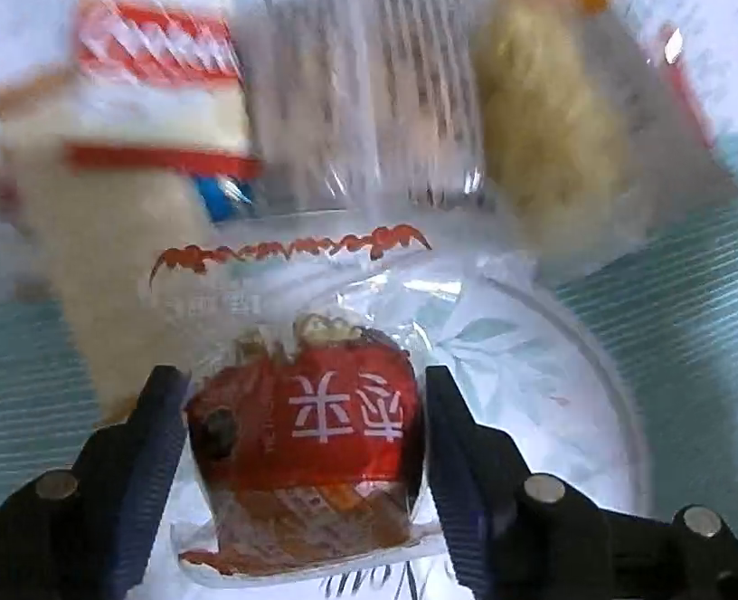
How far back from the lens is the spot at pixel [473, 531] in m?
0.079m

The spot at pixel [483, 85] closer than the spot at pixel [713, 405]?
yes

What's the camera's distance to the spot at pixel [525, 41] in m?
0.157m

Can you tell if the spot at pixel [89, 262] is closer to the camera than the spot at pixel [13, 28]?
yes

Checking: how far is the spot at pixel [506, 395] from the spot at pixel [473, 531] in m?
0.117m

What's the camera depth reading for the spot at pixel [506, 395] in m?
0.192m

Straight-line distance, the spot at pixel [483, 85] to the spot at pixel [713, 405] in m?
0.158m

